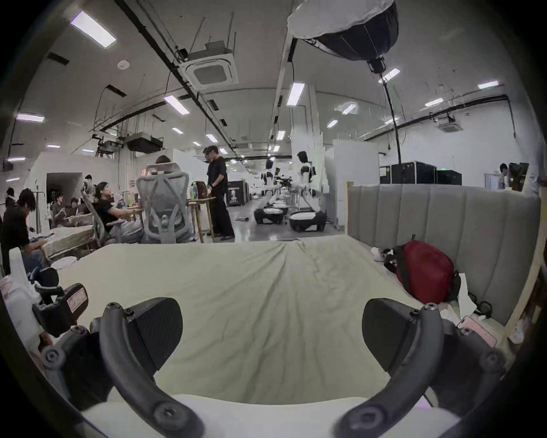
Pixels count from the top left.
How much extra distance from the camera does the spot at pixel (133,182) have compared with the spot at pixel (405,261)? 4.81 meters.
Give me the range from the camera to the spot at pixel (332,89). 4.72 meters.
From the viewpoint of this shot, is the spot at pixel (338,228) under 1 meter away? No.
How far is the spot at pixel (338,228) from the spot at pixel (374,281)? 2.65 meters.
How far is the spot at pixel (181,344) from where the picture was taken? 0.26 meters.
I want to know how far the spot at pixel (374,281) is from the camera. 0.49 meters.
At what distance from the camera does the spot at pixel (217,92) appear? 4.85 meters.
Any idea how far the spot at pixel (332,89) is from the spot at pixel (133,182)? 9.17 meters.
